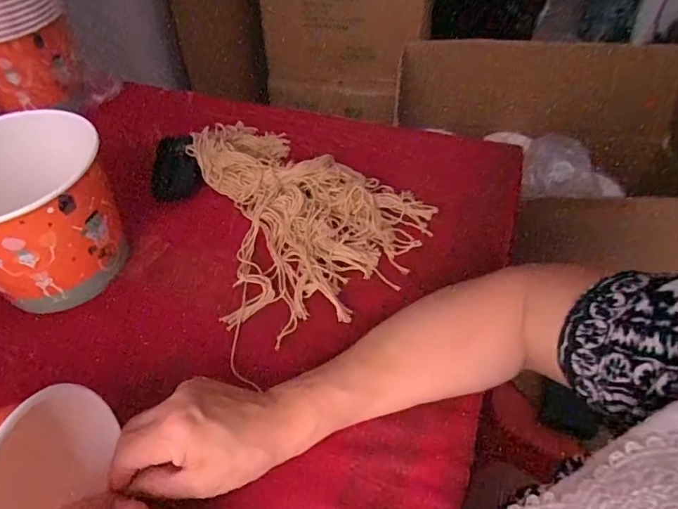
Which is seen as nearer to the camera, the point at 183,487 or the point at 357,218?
the point at 183,487

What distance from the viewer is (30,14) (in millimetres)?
571

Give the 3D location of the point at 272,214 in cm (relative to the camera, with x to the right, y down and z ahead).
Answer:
(-7.3, -4.4, 50.5)

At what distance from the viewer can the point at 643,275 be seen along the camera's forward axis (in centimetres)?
30.5

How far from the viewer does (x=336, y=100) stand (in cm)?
72.3

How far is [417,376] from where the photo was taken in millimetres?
348

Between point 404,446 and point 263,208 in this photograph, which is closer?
point 404,446

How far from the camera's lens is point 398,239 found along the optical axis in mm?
499

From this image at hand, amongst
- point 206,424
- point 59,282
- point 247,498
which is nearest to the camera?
point 206,424

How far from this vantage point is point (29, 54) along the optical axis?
1.945 feet

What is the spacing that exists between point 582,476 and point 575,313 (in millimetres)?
100

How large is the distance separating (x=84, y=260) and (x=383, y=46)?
1.391 ft

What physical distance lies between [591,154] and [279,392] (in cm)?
59.4

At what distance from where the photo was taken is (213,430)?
0.300 meters

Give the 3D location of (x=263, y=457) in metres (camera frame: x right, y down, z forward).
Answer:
(-0.052, 0.136, 0.312)

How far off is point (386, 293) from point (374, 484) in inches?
6.95

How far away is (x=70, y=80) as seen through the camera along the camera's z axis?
642mm

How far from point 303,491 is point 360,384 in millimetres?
89

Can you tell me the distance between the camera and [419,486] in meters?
0.344

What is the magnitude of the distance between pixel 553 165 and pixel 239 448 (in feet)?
1.970

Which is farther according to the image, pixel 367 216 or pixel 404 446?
pixel 367 216

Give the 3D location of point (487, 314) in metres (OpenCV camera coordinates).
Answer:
(0.109, 0.045, 0.357)

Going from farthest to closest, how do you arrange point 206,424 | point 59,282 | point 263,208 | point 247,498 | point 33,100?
point 33,100 > point 263,208 > point 59,282 > point 247,498 > point 206,424
